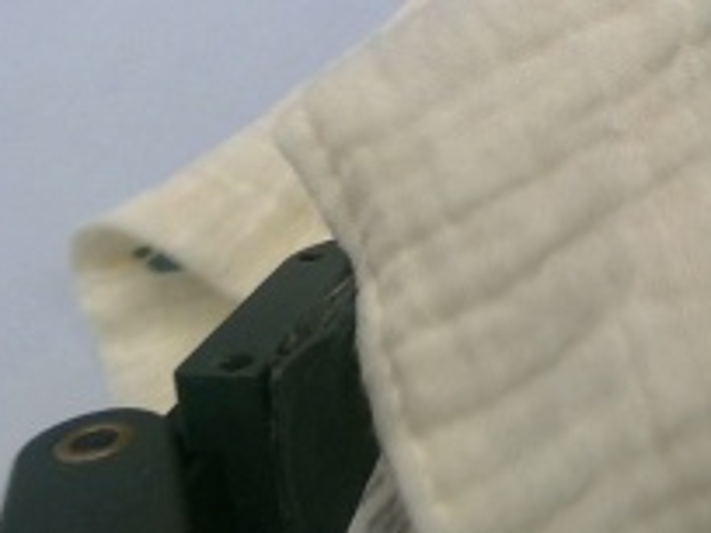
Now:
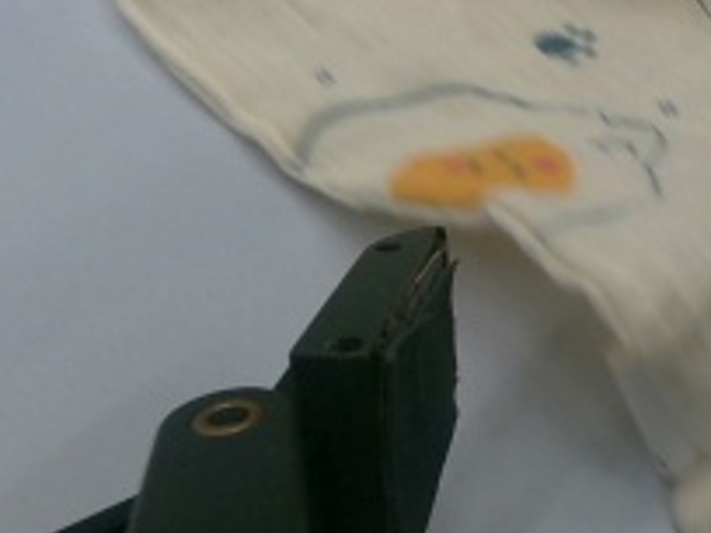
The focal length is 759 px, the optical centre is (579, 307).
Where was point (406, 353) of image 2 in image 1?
on the gripper
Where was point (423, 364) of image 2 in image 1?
on the gripper
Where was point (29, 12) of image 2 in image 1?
out of view
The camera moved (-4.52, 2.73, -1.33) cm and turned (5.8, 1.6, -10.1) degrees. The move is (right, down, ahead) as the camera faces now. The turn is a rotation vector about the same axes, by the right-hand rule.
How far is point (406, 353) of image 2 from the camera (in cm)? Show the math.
Same point in image 1: it moves with the camera, so can't triangulate
Depth: about 8.0 cm
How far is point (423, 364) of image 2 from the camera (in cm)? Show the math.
Same point in image 1: it moves with the camera, so can't triangulate
Depth: about 8.7 cm
